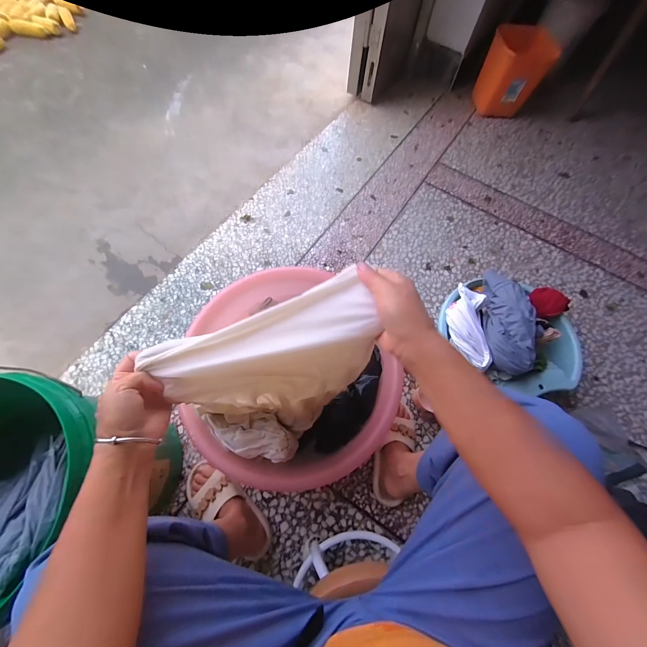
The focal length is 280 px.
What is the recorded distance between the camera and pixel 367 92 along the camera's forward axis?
4.088 ft

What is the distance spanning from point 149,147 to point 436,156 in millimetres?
1204

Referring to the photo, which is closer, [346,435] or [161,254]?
[346,435]

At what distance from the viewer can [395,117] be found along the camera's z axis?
125.6 centimetres

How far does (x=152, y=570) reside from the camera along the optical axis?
0.307 metres

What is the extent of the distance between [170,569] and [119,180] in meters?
1.250

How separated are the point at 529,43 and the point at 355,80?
685 mm

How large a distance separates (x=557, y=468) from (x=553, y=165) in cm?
147.5

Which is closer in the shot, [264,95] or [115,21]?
[264,95]

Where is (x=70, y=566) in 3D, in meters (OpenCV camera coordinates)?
(-0.209, 0.202, 0.228)

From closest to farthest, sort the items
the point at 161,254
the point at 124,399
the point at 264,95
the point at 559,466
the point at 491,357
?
the point at 559,466 → the point at 124,399 → the point at 491,357 → the point at 161,254 → the point at 264,95

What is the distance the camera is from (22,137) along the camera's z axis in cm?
115.2

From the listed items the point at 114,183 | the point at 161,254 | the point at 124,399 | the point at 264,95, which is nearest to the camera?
the point at 124,399

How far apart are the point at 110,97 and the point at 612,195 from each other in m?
2.222

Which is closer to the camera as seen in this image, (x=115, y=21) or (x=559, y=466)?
(x=559, y=466)

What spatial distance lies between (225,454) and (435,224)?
39.17 inches

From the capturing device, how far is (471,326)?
65.7cm

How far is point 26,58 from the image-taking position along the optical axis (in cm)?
137.1

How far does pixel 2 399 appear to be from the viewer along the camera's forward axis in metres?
0.473

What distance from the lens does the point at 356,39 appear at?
3.684ft

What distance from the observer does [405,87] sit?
1.325 metres

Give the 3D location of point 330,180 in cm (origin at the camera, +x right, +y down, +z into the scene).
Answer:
(2.9, -56.3, 108.0)

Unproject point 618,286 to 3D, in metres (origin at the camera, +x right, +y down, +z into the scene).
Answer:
(0.997, -0.126, 0.932)
